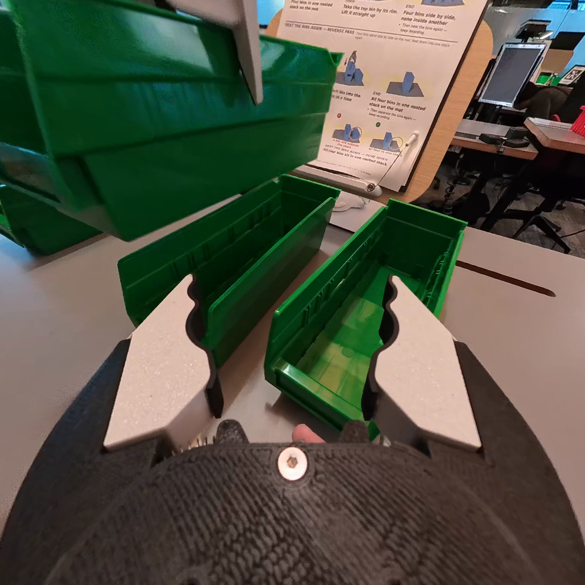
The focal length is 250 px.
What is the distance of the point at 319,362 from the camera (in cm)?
26.8

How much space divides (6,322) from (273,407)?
31.2 centimetres

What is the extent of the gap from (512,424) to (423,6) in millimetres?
503

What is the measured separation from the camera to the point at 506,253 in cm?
46.8

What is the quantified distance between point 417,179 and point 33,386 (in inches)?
20.22

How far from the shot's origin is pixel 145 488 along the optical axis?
46 mm

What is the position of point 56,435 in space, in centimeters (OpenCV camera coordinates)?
(-5.5, 3.4, 5.8)

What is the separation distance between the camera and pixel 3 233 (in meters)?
0.338

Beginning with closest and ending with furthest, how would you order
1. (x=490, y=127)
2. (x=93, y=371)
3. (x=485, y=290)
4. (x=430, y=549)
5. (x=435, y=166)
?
(x=430, y=549) < (x=93, y=371) < (x=435, y=166) < (x=485, y=290) < (x=490, y=127)

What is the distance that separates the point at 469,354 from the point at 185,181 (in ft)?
0.617

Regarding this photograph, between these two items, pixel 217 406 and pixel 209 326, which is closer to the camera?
pixel 217 406

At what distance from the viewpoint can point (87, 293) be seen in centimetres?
31.2

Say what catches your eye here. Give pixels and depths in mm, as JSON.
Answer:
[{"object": "instruction board", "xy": [395, 79], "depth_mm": 349}, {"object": "grey table", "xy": [506, 332], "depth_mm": 324}, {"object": "monitor", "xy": [509, 76], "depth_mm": 1704}]

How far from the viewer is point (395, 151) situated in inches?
14.28

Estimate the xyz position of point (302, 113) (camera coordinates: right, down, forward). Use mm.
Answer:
(10, -179, 245)

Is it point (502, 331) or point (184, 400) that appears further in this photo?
point (502, 331)

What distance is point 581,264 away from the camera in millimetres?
460

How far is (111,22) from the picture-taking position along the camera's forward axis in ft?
0.355
